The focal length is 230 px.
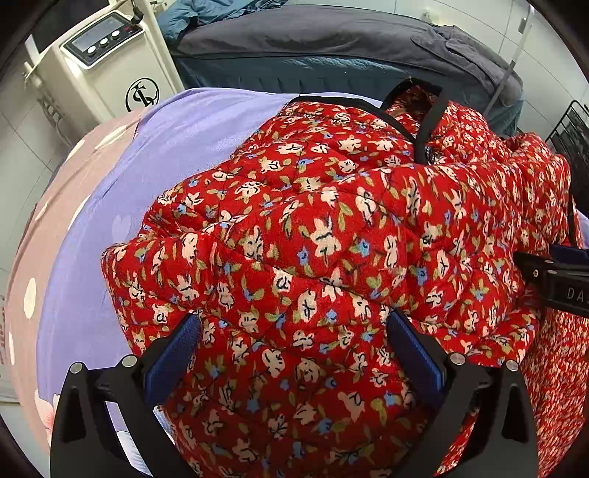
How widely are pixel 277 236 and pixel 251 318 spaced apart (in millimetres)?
38

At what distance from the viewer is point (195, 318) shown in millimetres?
96

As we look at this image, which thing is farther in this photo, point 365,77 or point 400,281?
point 365,77

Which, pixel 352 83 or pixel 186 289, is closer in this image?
pixel 186 289

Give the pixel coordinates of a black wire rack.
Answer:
(574, 125)

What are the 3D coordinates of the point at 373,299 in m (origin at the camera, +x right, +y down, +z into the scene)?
(0.034, 0.022, 0.095)

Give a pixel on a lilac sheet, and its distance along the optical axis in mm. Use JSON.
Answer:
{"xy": [147, 166], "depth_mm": 230}

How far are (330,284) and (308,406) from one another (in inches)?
2.17

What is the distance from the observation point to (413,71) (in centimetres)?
45.2

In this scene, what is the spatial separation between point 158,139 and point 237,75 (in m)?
0.792

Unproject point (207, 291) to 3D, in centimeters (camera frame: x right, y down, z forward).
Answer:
(-4.3, 2.0, 10.1)

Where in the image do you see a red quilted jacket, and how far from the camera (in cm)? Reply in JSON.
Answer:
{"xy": [313, 228], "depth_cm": 8.8}

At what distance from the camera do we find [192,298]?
0.330ft

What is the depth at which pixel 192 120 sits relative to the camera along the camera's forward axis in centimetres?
25.5

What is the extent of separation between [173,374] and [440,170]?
164 mm

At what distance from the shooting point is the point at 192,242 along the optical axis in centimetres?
9.8

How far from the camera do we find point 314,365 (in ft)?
0.291

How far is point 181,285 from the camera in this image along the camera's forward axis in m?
0.097

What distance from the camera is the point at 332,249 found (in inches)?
3.49

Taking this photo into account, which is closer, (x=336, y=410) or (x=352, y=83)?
(x=336, y=410)

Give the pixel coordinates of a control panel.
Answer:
(99, 55)
